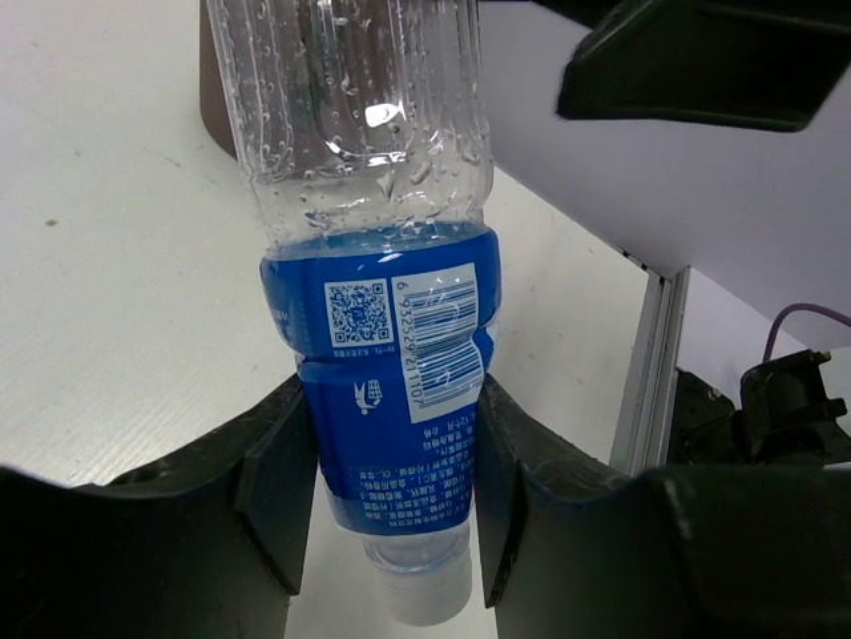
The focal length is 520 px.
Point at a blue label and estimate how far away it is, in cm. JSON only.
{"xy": [386, 332], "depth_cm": 10.9}
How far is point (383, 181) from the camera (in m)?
0.110
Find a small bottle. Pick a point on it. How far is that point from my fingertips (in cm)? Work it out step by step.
Where the fingertips would meet: pixel (396, 383), depth ≈ 14.9 cm
Small bottle: pixel (355, 112), depth ≈ 10.6 cm
Ahead = object depth − fingertip depth = 10.6 − 14.9 = -4.3 cm
Right of the fingertips ≈ -0.7 cm
Down from the fingertips ≈ -6.0 cm
Total distance = √(ahead² + right² + down²) = √((-4.3)² + (-0.7)² + (-6.0)²) = 7.4 cm
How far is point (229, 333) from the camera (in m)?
0.387
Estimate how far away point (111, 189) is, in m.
0.409
